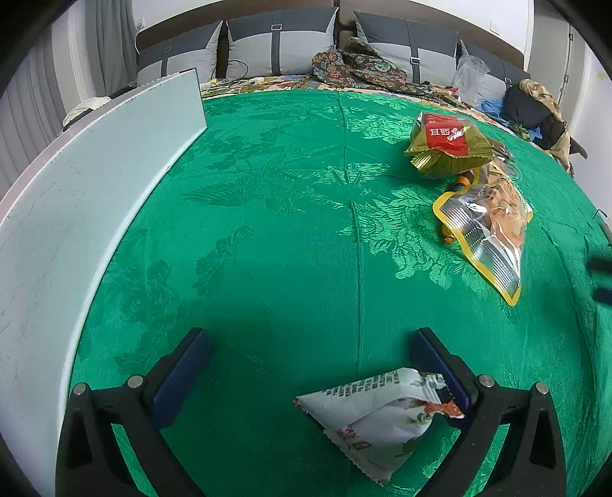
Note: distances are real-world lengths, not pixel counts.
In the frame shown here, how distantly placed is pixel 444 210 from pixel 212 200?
0.18m

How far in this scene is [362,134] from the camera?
0.25m

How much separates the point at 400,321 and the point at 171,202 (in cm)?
20.2

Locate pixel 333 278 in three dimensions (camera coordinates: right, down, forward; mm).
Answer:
(14, 9, 135)

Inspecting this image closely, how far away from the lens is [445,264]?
0.14 m

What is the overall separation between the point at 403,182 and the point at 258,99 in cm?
34.0

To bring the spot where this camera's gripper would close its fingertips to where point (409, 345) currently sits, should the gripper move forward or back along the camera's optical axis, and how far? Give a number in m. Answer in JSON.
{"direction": "back", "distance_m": 0.021}

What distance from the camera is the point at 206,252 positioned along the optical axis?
0.15 metres

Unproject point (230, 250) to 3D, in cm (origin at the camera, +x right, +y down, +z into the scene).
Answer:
(-5.1, -0.8, 14.7)

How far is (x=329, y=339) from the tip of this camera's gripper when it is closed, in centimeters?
2.0

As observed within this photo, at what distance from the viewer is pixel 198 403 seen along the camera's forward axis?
0.09 m

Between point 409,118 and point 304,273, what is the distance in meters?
0.34

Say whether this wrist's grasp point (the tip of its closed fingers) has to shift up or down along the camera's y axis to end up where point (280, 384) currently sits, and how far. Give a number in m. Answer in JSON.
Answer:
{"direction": "down", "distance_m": 0.023}

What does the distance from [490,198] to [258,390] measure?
0.655 ft

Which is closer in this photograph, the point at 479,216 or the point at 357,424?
the point at 357,424

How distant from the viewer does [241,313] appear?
0.12m

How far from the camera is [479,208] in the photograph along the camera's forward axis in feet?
0.44

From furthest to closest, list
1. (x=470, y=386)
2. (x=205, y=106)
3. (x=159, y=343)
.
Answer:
(x=205, y=106) → (x=159, y=343) → (x=470, y=386)

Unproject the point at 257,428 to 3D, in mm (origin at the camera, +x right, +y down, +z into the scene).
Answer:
(-24, 76, 87)

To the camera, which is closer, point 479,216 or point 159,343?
point 159,343

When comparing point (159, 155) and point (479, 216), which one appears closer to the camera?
point (479, 216)

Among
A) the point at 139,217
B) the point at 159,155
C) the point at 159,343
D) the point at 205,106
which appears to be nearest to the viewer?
the point at 159,343

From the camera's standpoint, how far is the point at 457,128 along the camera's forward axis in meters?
0.14

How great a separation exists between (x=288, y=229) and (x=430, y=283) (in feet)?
0.32

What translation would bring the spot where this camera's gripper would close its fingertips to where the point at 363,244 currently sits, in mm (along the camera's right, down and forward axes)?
(36, -47, 19)

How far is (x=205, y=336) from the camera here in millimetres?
105

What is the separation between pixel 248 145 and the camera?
0.780 ft
